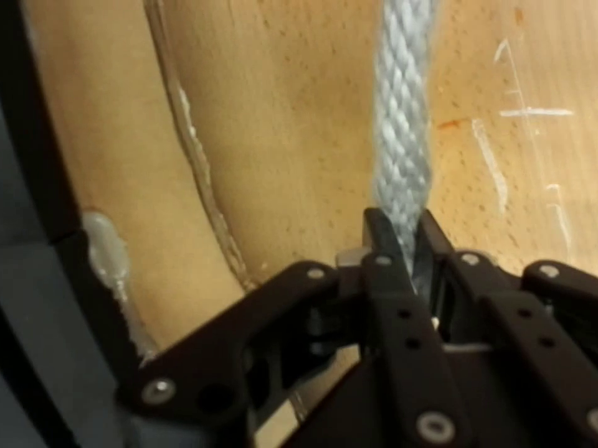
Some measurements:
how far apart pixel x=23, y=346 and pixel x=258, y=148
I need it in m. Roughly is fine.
0.11 m

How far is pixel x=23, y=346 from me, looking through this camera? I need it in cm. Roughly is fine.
16 cm

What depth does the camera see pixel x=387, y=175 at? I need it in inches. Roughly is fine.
6 in

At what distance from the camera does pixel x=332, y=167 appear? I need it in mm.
202 mm

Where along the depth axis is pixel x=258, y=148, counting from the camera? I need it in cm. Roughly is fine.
20 cm

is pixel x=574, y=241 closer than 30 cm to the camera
yes

